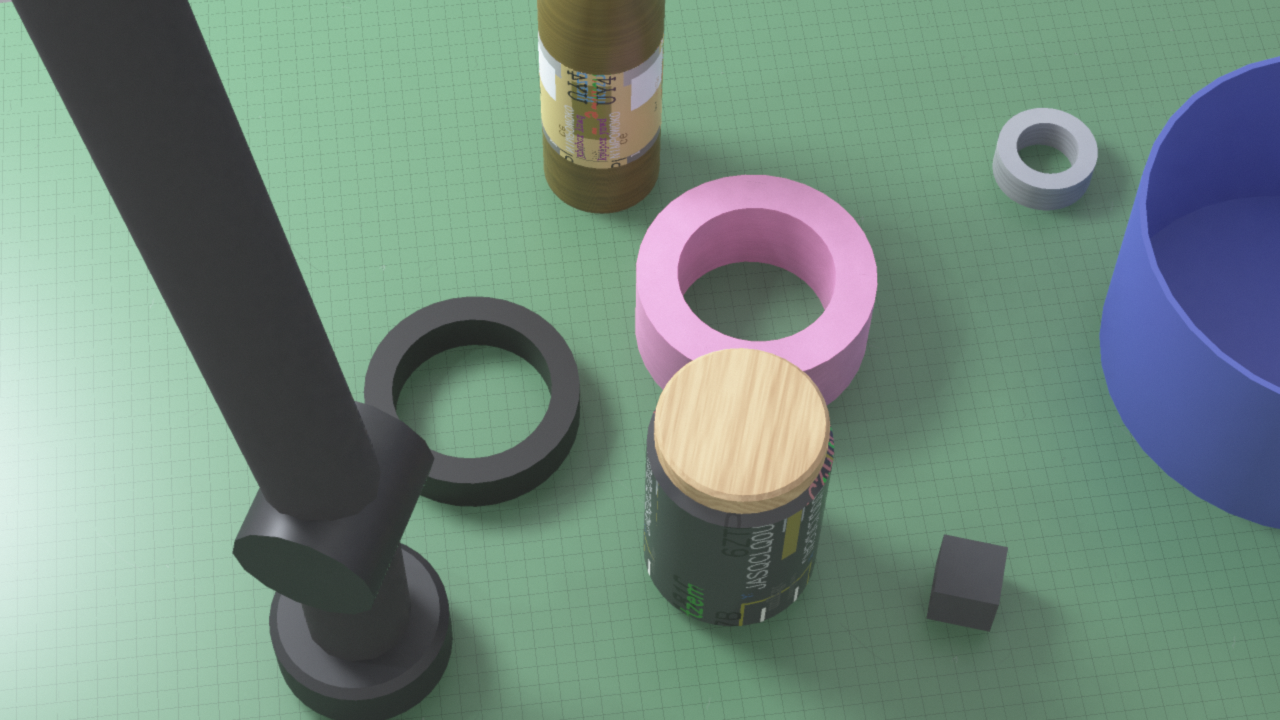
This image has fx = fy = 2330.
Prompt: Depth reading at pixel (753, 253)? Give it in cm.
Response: Approximately 116.6 centimeters

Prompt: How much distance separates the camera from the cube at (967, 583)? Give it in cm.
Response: Approximately 105.1 centimeters

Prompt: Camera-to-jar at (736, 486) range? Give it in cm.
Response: Approximately 96.5 centimeters

